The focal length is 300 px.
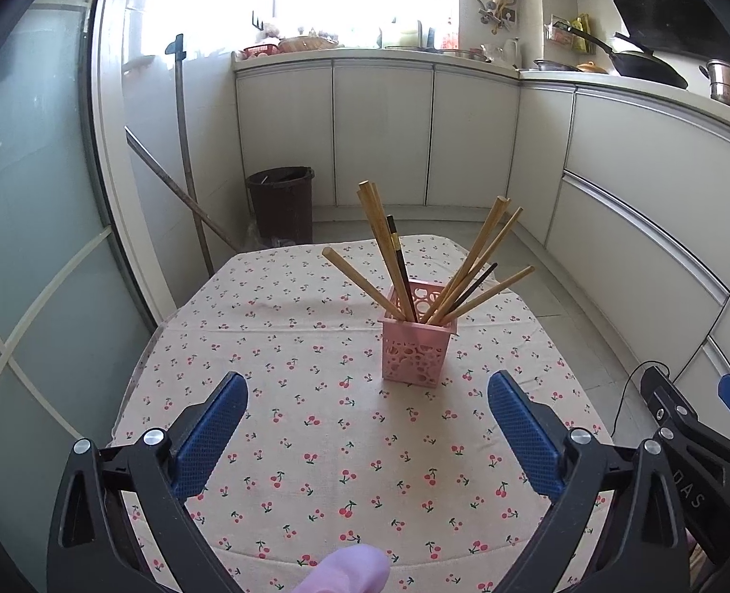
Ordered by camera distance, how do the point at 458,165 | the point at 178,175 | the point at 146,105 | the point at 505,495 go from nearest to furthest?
the point at 505,495 → the point at 146,105 → the point at 178,175 → the point at 458,165

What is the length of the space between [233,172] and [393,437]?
1.124 metres

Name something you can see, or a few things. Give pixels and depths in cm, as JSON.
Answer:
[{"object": "cherry-print tabletop", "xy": [291, 459], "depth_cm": 26.3}, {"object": "pink perforated holder", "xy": [417, 347], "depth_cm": 30.0}, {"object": "chopsticks", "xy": [399, 257], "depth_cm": 32.3}]

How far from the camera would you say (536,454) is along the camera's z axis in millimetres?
62

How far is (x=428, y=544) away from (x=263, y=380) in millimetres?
263

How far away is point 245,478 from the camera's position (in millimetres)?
240

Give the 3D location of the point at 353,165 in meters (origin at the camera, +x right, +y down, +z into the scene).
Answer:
(-0.050, -0.548, 1.158)

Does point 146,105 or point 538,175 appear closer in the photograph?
point 146,105

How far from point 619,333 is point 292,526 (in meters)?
0.907

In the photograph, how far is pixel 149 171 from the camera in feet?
1.646

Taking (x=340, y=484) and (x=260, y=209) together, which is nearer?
(x=340, y=484)

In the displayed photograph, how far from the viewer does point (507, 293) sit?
48.8 centimetres

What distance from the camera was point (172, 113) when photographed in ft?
1.784

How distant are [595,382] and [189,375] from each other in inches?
35.62

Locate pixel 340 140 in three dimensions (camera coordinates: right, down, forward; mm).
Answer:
(-102, -632, 1088)

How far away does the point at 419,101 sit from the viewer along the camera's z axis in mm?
997

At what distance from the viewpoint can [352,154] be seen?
3.708 feet

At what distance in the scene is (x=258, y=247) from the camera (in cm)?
100.4
